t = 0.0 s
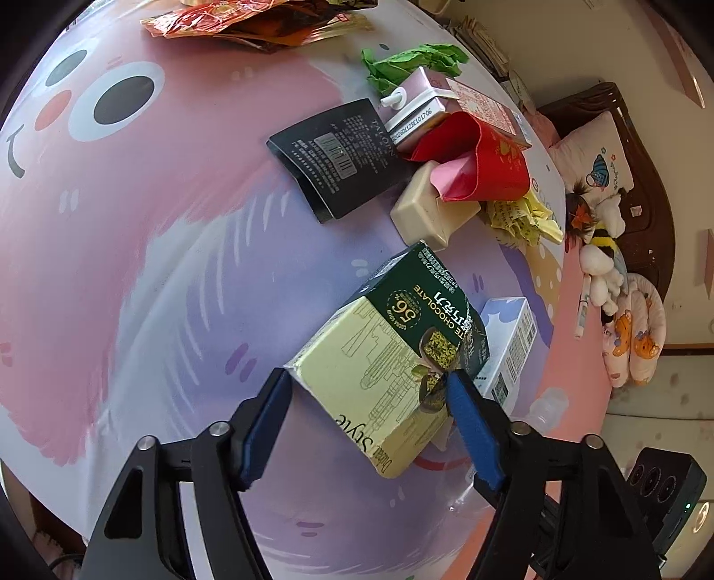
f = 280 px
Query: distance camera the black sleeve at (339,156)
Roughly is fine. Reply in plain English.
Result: Measured from the camera, the black sleeve at (339,156) is 0.12 metres away.
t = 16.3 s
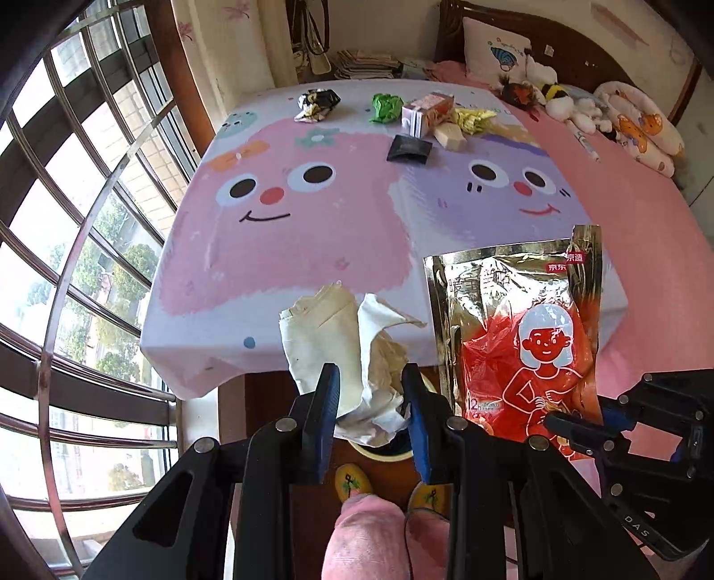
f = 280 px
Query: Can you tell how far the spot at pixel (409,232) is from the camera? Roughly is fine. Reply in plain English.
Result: The range from the camera to the spot at pixel (409,232) is 0.29 metres.
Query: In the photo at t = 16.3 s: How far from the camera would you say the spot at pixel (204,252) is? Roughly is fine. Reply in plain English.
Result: The z-distance from the camera to the spot at pixel (204,252) is 0.29 metres.
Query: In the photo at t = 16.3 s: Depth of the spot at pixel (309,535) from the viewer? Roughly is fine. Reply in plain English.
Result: Looking through the camera, the spot at pixel (309,535) is about 0.64 metres away.
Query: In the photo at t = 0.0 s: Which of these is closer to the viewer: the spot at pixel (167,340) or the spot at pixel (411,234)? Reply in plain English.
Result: In the comparison between the spot at pixel (167,340) and the spot at pixel (411,234), the closer to the camera is the spot at pixel (167,340).
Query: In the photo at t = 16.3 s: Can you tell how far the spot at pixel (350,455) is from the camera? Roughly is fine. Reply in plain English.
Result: The estimated depth of the spot at pixel (350,455) from the camera is 0.76 metres.
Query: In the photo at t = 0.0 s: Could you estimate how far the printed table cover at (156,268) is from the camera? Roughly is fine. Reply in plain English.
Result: Looking through the camera, the printed table cover at (156,268) is about 0.08 metres away.
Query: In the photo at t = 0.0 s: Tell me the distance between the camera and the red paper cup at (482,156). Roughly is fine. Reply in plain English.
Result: By my estimate, the red paper cup at (482,156) is 0.11 metres from the camera.
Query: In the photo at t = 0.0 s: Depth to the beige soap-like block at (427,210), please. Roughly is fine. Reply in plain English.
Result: The photo places the beige soap-like block at (427,210) at a depth of 0.13 metres.
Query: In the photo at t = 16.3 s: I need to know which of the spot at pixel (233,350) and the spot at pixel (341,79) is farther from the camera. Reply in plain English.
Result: Comparing the spot at pixel (233,350) with the spot at pixel (341,79), the object at greater depth is the spot at pixel (341,79).
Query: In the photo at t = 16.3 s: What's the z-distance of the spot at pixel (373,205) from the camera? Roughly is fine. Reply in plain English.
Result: Looking through the camera, the spot at pixel (373,205) is about 0.31 metres away.
